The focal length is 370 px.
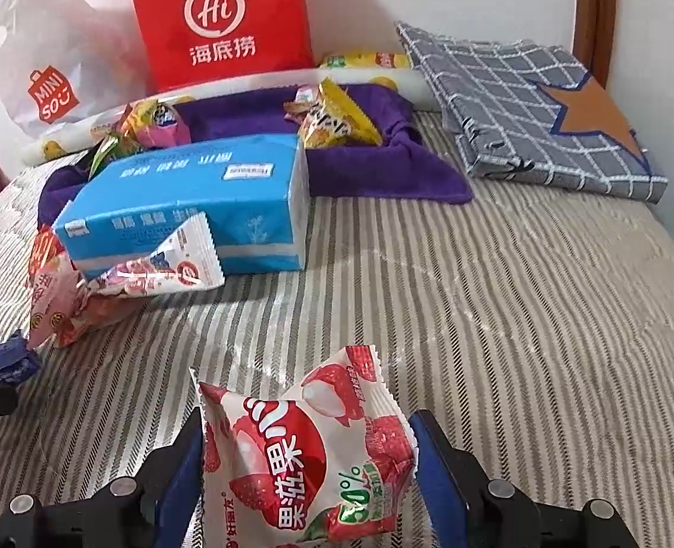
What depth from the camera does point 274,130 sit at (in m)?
0.374

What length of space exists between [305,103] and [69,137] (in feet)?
1.263

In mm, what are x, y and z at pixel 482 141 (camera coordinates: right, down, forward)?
(120, -112, 276)

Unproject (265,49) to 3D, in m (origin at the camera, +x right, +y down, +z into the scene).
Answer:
(-0.087, -0.301, 0.417)

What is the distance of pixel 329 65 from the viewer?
0.451 meters

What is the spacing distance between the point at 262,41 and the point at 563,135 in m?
0.378

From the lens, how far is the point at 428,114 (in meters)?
0.418

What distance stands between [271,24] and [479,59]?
276mm

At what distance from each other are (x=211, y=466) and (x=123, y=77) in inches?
22.61

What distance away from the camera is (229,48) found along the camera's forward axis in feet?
1.360

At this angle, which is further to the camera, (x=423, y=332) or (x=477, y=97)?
(x=477, y=97)

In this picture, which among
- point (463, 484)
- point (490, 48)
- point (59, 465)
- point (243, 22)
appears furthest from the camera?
point (490, 48)

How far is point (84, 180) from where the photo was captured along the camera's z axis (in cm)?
30.8

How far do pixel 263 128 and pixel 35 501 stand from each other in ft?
1.285

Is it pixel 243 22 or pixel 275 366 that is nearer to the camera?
pixel 275 366

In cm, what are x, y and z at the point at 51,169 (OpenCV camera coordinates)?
(-42.6, -17.7, 42.1)

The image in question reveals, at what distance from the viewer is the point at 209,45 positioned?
0.410 meters

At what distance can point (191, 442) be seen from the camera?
8.4cm

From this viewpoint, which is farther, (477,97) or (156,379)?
(477,97)

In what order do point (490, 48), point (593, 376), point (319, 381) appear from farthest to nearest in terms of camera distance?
1. point (490, 48)
2. point (593, 376)
3. point (319, 381)

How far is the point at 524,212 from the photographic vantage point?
26.1 cm

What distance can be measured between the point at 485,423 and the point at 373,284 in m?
0.098

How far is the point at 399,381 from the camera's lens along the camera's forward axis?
0.160m
